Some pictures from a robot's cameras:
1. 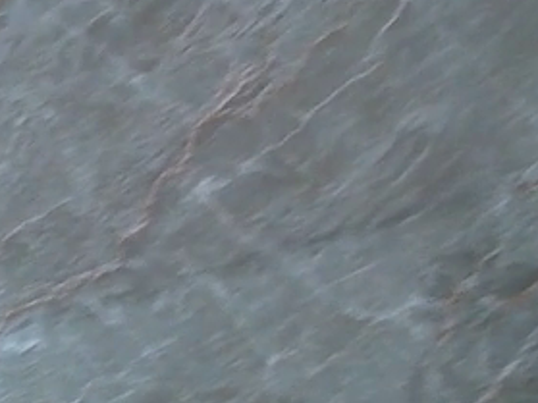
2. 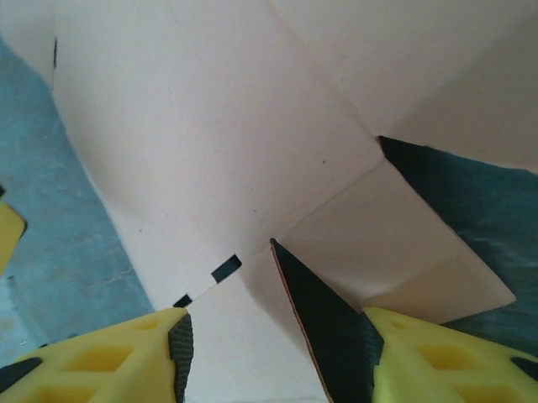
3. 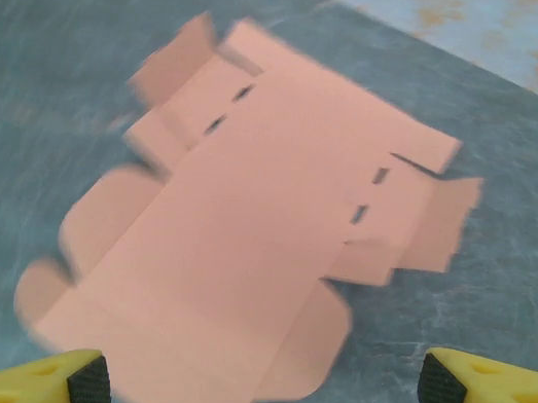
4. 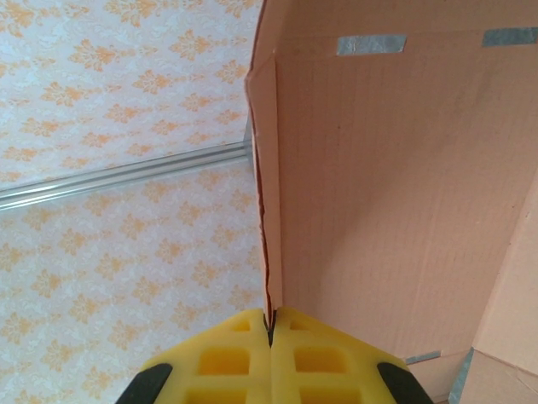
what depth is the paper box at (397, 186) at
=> Its depth is about 10.5 cm.
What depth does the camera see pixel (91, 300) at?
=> Depth: 68.1 cm.
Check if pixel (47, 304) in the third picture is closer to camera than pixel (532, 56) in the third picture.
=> Yep.
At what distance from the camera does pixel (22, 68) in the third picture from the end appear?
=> Pixel (22, 68) in the third picture from the end sits about 26.1 cm away.
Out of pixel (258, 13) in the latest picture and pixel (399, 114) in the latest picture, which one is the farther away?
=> pixel (258, 13) in the latest picture
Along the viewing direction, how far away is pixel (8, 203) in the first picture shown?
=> The camera is 12.8 cm from pixel (8, 203) in the first picture shown.
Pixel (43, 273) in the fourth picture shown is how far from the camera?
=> The depth is 67.8 cm.
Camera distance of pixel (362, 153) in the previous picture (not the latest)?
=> The depth is 37.2 cm.
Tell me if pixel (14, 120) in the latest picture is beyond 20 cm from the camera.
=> Yep.
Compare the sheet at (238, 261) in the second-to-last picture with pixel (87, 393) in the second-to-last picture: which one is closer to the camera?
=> Pretty sure it's pixel (87, 393) in the second-to-last picture.
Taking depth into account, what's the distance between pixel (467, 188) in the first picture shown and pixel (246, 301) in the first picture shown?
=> Straight line: 3.6 cm.
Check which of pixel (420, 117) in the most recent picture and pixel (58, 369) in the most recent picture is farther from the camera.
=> It's pixel (58, 369) in the most recent picture.
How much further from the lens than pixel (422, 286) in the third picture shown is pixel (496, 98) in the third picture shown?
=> Roughly 12.9 cm.
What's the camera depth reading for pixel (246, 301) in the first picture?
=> Roughly 11.4 cm.
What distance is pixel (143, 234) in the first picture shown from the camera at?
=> Somewhere near 12.0 cm.
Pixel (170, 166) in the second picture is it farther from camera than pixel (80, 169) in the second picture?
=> Nope.
